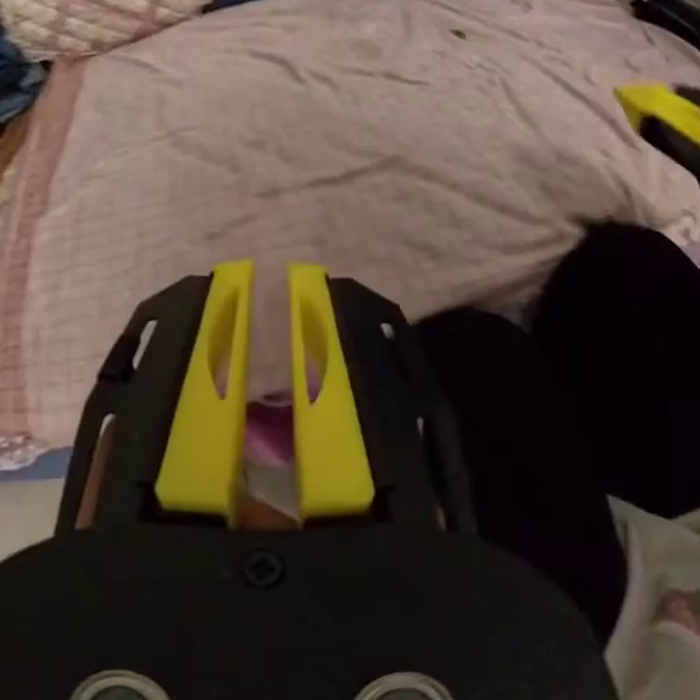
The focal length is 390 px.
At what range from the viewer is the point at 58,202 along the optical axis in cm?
51.3

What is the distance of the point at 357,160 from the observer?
0.541 metres

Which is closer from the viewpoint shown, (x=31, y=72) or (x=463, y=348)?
(x=463, y=348)

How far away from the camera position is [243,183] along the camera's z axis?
1.730ft

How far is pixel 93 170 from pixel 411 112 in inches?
23.08

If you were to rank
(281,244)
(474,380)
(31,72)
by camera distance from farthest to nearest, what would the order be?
(31,72), (281,244), (474,380)

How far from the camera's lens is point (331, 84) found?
632mm

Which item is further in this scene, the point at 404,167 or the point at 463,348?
the point at 404,167

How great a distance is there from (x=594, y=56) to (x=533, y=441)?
3.204ft

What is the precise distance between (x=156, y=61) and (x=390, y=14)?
627 mm

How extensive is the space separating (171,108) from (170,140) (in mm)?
117

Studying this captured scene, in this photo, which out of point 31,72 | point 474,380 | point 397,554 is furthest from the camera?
point 31,72

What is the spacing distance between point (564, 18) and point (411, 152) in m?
0.901

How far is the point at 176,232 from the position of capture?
1.616ft

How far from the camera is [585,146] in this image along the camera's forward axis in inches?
22.25

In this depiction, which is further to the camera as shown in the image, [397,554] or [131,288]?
[131,288]

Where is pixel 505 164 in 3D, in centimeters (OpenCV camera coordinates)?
(25.1, -26.8, 54.2)

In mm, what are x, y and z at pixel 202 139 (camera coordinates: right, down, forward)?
(-247, -358, 573)

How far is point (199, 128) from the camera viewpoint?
58.7 centimetres

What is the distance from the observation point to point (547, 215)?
51.1cm

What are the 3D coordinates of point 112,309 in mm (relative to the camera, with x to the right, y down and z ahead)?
(-305, -43, 446)

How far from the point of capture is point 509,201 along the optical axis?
51.5 cm

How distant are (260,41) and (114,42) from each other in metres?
0.464
